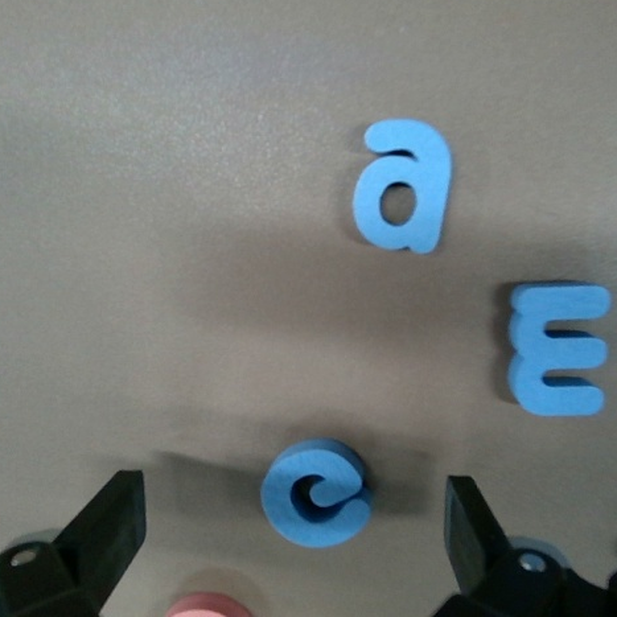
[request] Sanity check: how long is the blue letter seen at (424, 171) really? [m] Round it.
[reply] 0.03 m, roughly.
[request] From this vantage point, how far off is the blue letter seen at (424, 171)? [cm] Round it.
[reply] 13 cm.
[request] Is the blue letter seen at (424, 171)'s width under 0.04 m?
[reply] yes
